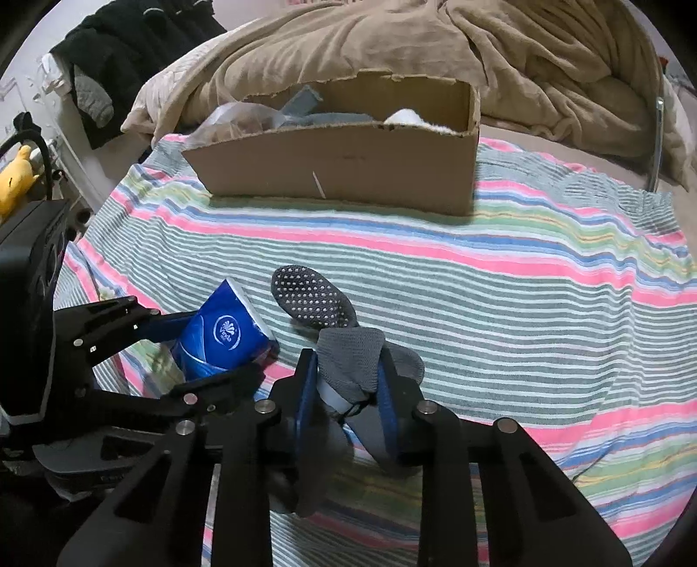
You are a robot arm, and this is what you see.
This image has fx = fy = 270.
Query: If I'm looking through this camera, how far away is pixel 539,288?
A: 3 cm
B: 8 cm
C: 13 cm
D: 5 cm
Result: C: 13 cm
Query: Work out how far the grey sock at 344,349 is from the camera's viewpoint.
A: 22 cm
B: 84 cm
C: 11 cm
D: 43 cm
Result: C: 11 cm
Query: How far back from the lens is pixel 401,121?
A: 18 cm
B: 40 cm
C: 8 cm
D: 88 cm
Result: A: 18 cm
